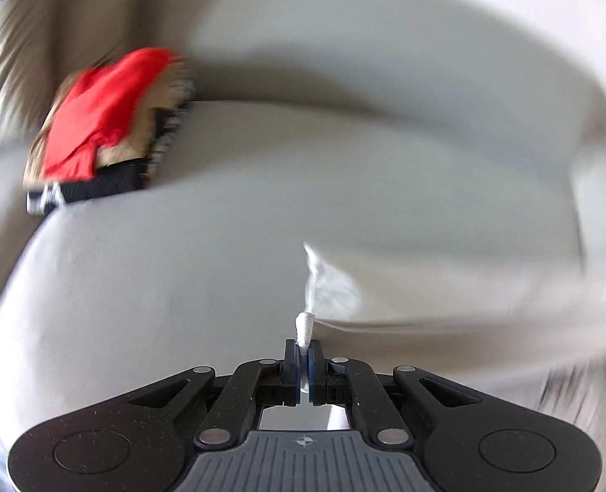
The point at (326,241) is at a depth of 30.5 centimetres.
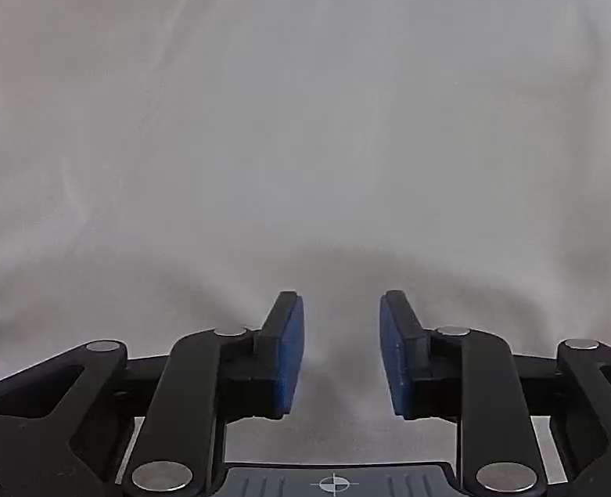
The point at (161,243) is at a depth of 21.5 centimetres.
